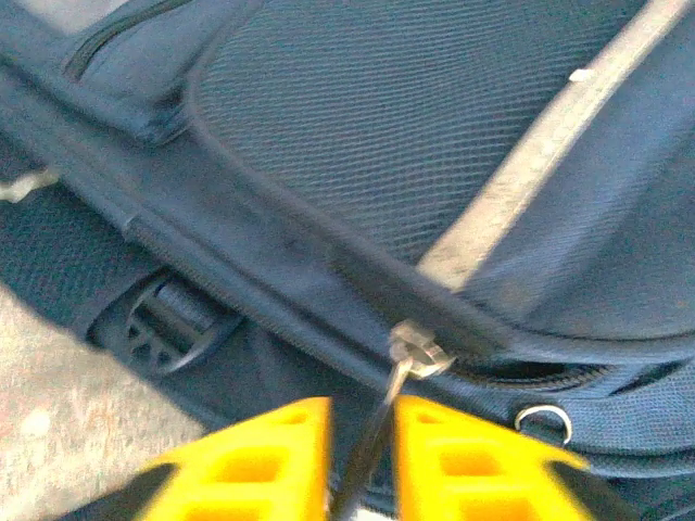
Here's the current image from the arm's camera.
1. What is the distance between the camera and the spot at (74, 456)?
The spot at (74, 456) sits about 17.5 cm away.
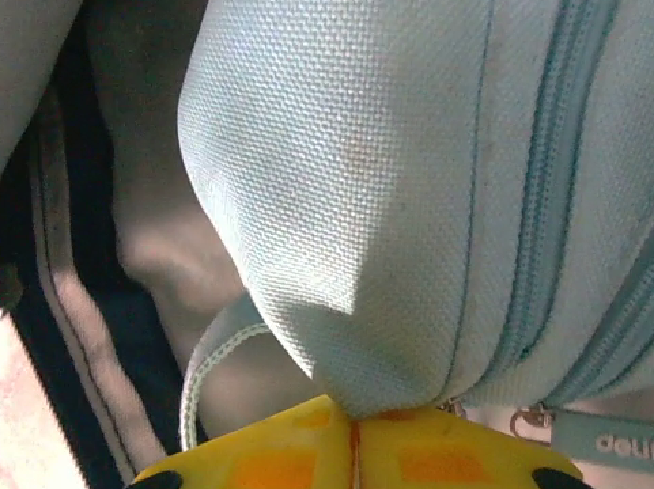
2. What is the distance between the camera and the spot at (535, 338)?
The spot at (535, 338) sits about 8.5 cm away.
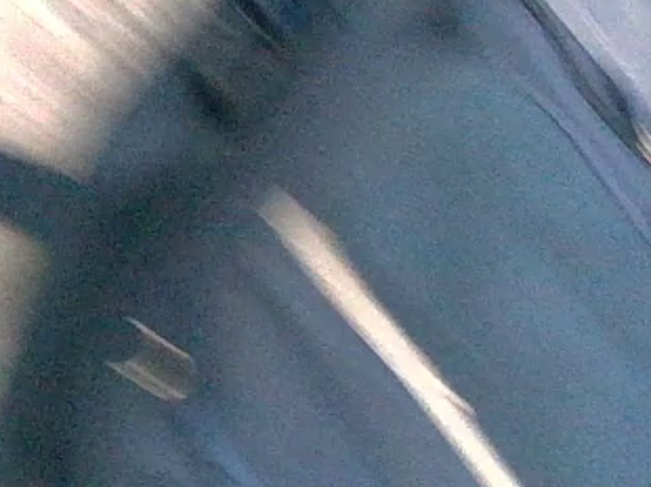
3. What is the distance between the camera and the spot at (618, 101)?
The spot at (618, 101) sits about 32.6 cm away.
